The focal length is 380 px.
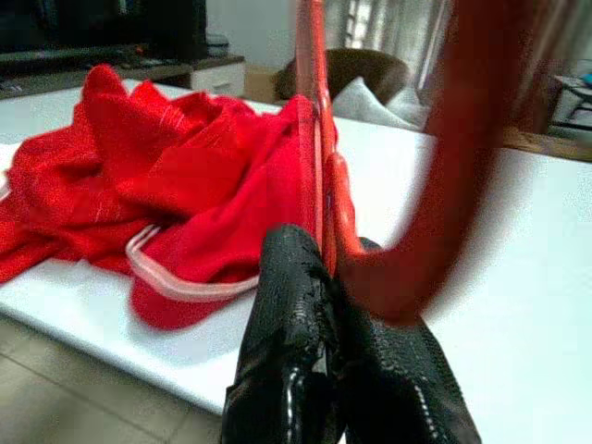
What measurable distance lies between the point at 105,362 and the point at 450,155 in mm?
235

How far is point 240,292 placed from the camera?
0.850 feet

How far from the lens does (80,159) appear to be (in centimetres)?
29.1

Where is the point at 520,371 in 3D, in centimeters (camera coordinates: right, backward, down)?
(14.8, -24.3, 10.1)

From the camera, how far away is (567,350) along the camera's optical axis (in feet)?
0.862

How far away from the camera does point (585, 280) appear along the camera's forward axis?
33.1cm

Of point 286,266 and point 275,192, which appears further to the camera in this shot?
point 275,192

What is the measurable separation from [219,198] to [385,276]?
232mm

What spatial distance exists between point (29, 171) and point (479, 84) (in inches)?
12.81

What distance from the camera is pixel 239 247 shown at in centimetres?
25.6

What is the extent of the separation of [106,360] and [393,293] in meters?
0.215

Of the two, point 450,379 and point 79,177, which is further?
point 79,177

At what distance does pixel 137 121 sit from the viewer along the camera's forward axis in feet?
0.937

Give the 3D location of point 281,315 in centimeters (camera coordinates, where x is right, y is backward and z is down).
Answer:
(-0.2, -6.3, 1.7)

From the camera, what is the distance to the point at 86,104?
0.934 feet

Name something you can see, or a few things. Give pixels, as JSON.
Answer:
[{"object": "red hanger", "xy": [319, 176]}]

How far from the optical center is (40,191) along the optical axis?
10.58 inches

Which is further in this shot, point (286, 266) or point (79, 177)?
point (79, 177)
